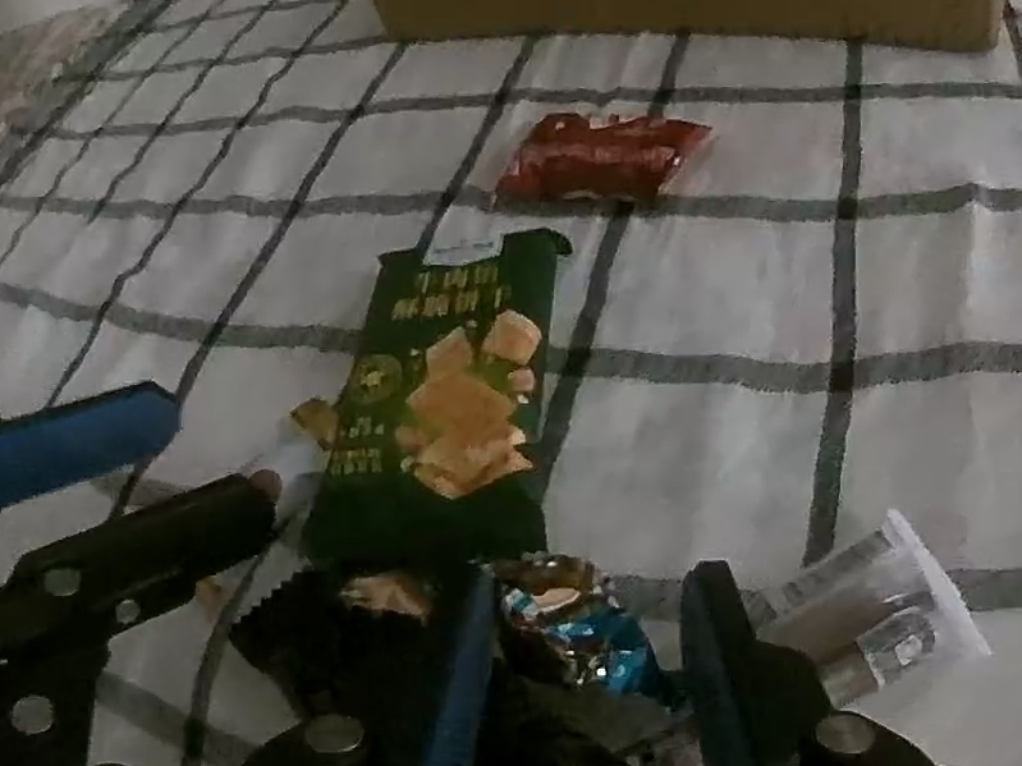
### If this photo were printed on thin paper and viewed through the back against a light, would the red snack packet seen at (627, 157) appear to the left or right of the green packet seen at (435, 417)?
left

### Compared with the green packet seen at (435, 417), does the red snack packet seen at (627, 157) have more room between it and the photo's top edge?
no

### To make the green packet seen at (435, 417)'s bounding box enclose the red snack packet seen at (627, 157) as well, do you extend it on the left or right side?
right

